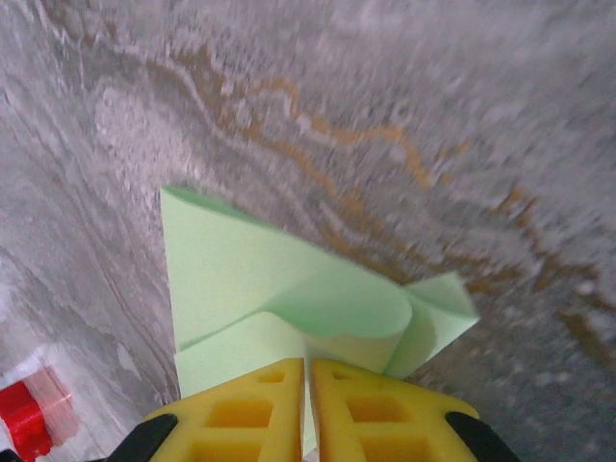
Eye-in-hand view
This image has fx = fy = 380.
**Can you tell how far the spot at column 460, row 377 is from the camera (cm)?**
6.8 centimetres

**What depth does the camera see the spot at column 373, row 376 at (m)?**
0.077 metres

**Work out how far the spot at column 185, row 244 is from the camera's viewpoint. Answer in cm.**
11.3 centimetres

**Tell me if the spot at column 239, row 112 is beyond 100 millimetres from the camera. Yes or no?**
No

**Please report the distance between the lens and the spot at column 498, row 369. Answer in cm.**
6.3 centimetres

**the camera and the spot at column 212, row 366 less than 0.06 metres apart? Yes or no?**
No

